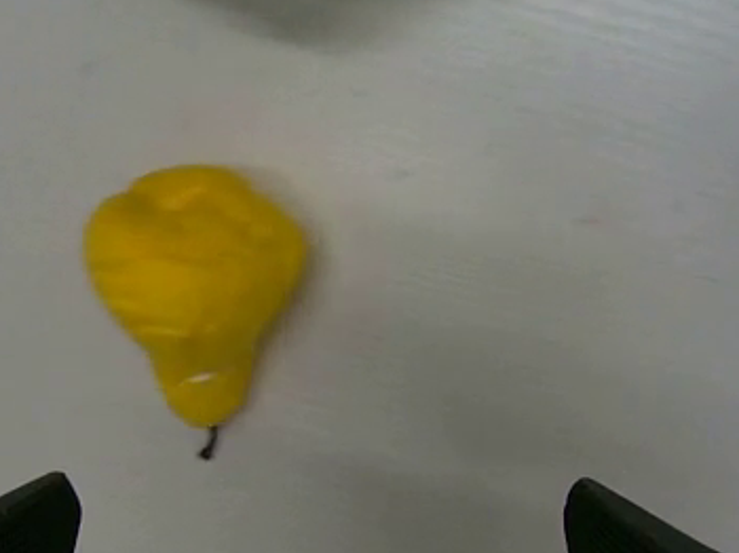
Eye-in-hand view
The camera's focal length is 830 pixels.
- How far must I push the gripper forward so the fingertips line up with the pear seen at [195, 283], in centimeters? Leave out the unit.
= 8.1
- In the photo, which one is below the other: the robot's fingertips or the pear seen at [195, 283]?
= the robot's fingertips
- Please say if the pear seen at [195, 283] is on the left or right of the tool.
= left
